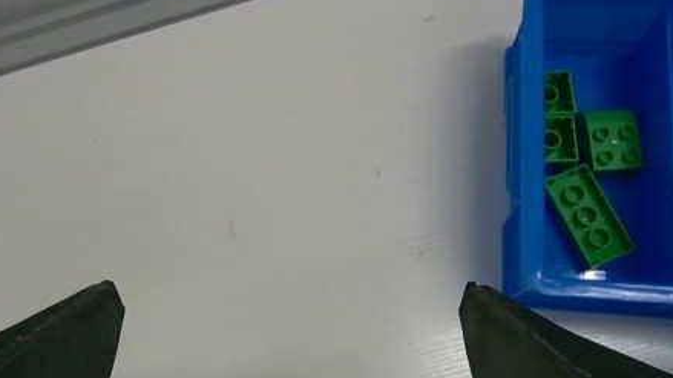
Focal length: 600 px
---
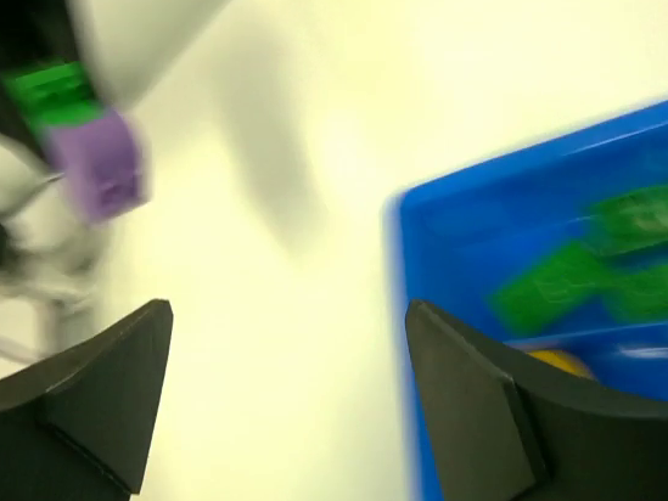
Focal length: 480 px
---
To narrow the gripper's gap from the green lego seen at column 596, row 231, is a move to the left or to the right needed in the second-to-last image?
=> Right
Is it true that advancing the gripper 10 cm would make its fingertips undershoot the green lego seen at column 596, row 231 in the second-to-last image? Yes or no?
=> Yes
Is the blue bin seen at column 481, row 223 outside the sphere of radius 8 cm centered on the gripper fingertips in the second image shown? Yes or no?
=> Yes
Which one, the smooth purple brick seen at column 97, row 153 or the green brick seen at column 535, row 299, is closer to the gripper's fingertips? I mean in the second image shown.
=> The smooth purple brick
